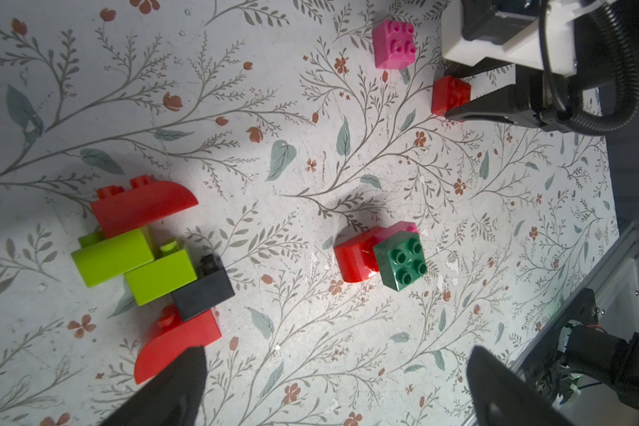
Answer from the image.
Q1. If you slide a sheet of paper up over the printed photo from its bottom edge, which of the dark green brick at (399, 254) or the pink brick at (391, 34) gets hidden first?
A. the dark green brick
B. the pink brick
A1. A.

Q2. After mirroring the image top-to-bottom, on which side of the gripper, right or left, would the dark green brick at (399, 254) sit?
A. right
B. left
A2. A.

